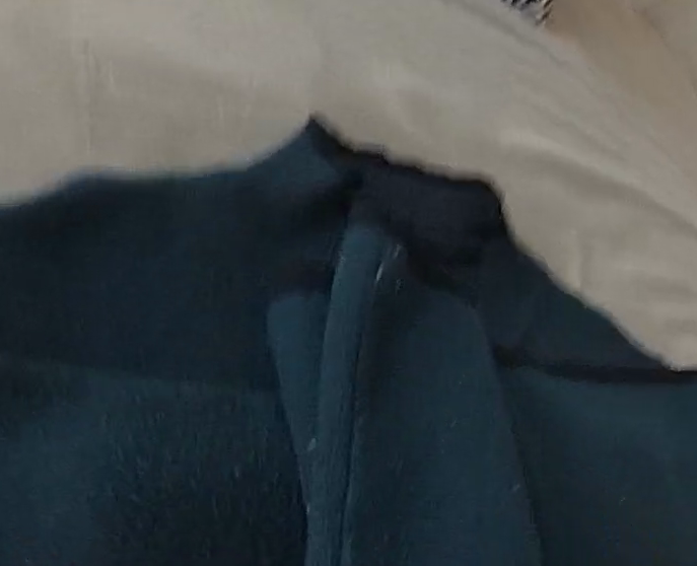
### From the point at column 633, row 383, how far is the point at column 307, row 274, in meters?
Roughly 0.202 meters.

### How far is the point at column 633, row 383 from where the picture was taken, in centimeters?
Roughly 30.4 centimeters.

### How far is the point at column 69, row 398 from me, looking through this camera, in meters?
Roughly 0.138 meters.

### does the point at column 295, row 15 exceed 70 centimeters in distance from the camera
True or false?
False.

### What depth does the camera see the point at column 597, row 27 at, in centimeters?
Roughly 80.8 centimeters.

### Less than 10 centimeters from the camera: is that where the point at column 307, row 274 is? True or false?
False.

